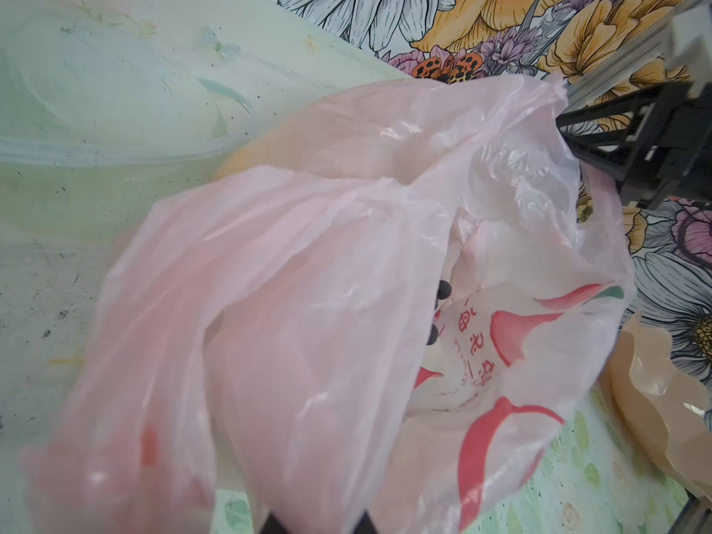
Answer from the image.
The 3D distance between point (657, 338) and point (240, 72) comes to 747 millimetres.
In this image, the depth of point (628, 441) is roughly 507 millimetres.
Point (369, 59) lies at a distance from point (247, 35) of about 221 millimetres.
